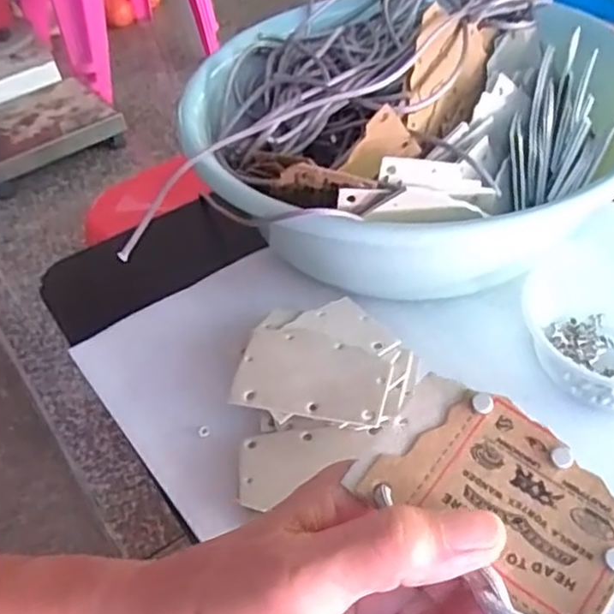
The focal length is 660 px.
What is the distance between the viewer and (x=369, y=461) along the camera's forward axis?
0.685 feet

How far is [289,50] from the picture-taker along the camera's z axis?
0.485 metres

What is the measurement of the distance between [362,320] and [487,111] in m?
0.153

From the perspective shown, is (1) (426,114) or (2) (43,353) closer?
(1) (426,114)

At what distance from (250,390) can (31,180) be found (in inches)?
70.49

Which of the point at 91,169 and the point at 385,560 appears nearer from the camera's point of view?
the point at 385,560

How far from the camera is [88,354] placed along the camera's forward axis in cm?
43.0

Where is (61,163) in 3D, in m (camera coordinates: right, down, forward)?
(-0.691, -0.399, 1.959)

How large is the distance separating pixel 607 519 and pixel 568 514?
0.012 metres

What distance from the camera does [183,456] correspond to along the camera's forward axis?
1.201ft

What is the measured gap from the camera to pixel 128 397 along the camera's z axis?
1.337ft

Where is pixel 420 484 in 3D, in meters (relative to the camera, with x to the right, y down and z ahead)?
(0.036, 0.056, 0.202)

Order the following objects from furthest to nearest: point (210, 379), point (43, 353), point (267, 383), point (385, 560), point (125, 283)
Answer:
point (43, 353) → point (125, 283) → point (210, 379) → point (267, 383) → point (385, 560)

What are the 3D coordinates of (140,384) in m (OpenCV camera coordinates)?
(-0.103, 0.049, 0.414)

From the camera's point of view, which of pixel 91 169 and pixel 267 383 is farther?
pixel 91 169

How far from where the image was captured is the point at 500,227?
333 millimetres

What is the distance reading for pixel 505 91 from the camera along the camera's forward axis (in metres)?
0.421

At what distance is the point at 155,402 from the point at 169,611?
8.31 inches

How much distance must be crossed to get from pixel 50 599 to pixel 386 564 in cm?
12.8

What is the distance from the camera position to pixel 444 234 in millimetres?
332

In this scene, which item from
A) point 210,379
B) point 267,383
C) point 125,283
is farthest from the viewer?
point 125,283

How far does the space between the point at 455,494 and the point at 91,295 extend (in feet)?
1.103

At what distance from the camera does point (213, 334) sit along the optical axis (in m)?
0.431
